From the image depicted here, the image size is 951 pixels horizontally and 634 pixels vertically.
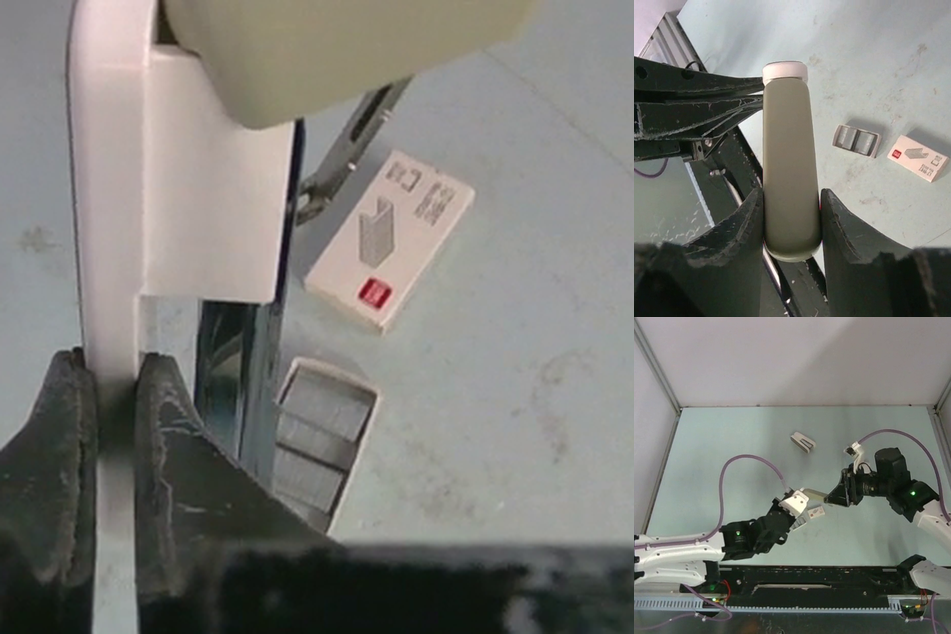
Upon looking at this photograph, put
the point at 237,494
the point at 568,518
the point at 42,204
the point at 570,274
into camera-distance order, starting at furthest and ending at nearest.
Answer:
1. the point at 42,204
2. the point at 570,274
3. the point at 568,518
4. the point at 237,494

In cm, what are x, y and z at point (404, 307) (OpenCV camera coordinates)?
(2.7, -0.4, 30.2)

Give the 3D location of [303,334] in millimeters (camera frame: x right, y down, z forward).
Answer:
(-6, 6, 303)

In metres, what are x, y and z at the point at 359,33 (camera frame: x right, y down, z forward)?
(0.004, -0.031, 0.098)

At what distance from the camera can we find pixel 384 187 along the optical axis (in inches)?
11.72

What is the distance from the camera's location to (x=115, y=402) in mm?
122

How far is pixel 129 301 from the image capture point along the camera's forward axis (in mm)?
120

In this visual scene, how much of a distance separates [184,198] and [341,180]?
198 millimetres

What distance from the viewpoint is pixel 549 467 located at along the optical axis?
11.26 inches

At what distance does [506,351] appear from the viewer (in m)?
0.297

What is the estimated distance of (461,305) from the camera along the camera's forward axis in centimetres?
30.2

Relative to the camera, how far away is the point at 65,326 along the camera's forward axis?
1.016ft

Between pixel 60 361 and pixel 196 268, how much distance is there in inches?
1.23

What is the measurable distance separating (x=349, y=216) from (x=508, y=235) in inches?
2.09

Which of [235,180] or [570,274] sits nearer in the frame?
[235,180]

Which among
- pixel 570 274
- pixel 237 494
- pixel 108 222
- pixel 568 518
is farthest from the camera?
pixel 570 274

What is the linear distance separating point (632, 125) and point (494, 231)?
5.8 cm

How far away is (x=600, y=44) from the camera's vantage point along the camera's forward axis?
324 millimetres

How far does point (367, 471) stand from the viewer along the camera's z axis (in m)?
0.289

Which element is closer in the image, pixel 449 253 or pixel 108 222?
pixel 108 222

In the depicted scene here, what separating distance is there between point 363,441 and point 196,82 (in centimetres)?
19.4

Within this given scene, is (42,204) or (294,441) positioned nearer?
(294,441)

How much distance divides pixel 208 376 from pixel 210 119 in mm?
46
